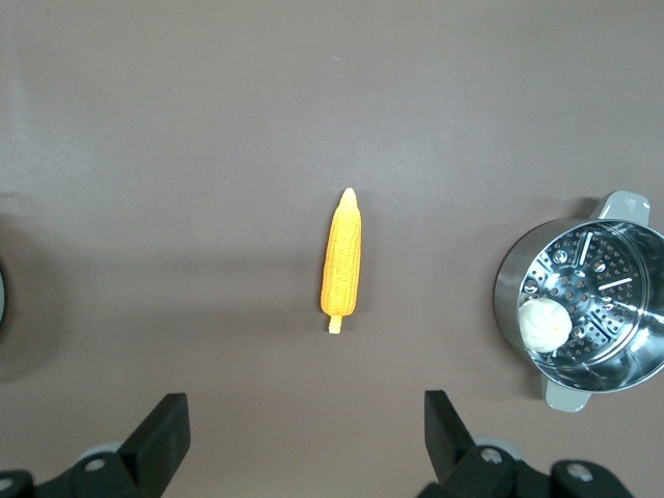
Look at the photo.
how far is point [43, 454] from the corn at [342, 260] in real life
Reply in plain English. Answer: roughly 57.0cm
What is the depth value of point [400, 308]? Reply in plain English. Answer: Roughly 60.9cm.
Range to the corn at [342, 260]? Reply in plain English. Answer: About 54.9cm.
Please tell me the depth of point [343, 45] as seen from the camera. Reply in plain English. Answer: It's roughly 56.5cm from the lens.
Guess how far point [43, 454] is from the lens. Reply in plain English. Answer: Roughly 62.9cm.
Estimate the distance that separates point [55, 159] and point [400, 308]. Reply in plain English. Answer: About 55.4cm, straight-line.
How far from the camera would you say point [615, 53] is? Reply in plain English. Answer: 56.7cm.
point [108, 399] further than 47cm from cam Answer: yes
